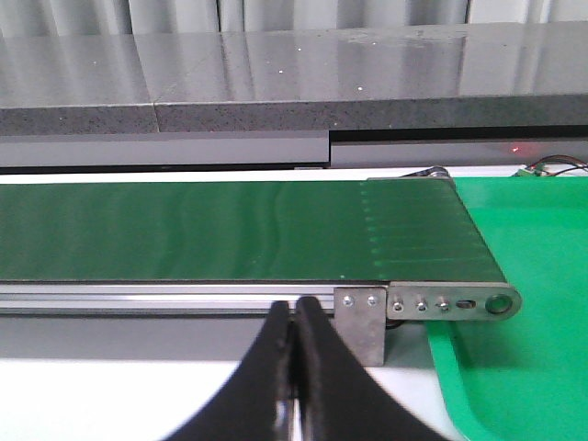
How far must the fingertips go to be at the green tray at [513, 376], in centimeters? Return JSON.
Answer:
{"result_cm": 24.7}
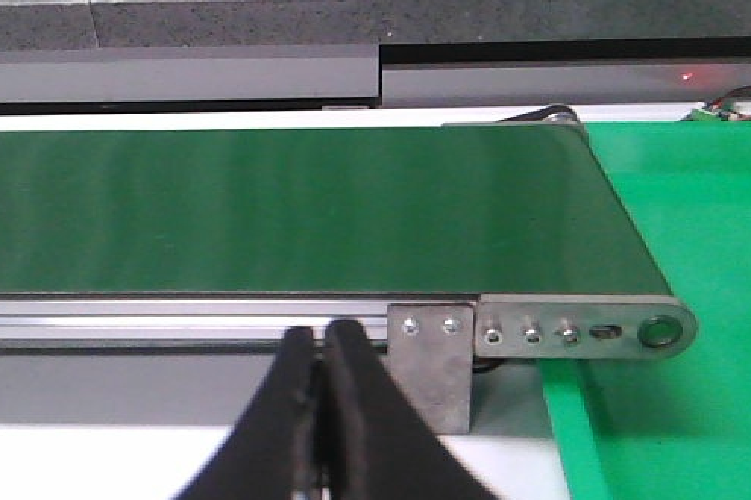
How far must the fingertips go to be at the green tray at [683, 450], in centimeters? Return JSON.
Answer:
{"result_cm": 24.7}
